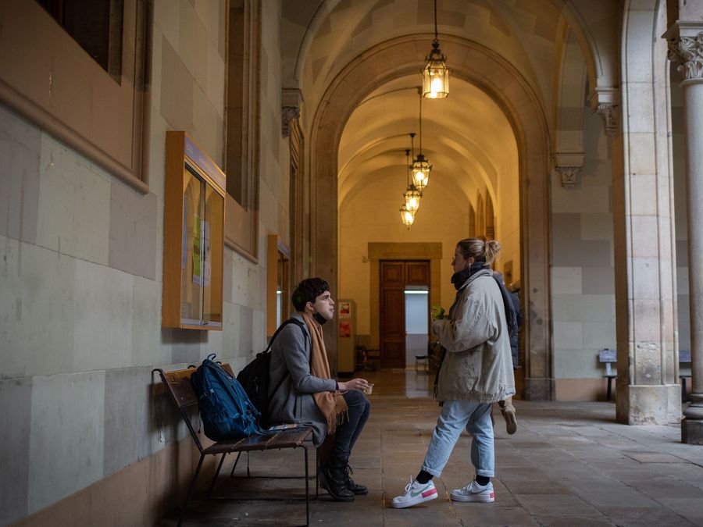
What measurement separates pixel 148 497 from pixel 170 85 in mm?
2229

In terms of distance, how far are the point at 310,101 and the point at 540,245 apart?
4.57 m

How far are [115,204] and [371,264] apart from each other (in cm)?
2332

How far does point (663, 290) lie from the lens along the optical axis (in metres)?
9.12

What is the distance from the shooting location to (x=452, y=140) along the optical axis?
21.9 m

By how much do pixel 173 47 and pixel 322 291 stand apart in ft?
5.51

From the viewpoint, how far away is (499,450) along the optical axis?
711 centimetres

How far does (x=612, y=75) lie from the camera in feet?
33.0

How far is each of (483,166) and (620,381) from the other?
1230cm

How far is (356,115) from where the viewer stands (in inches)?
737

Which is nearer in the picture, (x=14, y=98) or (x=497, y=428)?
(x=14, y=98)

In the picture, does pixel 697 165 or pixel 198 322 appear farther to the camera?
pixel 697 165

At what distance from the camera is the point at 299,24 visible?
1056cm

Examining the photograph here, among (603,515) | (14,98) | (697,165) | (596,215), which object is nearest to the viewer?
(14,98)

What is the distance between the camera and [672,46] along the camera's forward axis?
7766mm

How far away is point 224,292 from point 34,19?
363 cm

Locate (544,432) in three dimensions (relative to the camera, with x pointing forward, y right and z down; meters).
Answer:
(8.51, 2.07, 1.80)

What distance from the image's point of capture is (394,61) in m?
14.5

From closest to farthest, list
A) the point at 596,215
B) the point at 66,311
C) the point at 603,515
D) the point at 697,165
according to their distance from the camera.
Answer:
the point at 66,311
the point at 603,515
the point at 697,165
the point at 596,215

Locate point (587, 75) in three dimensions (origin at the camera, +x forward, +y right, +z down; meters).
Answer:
(12.91, 3.84, -3.06)

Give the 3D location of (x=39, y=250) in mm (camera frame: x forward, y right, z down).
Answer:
(2771, -1050, -45)

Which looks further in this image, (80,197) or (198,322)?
(198,322)

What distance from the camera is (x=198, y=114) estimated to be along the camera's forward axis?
17.9ft
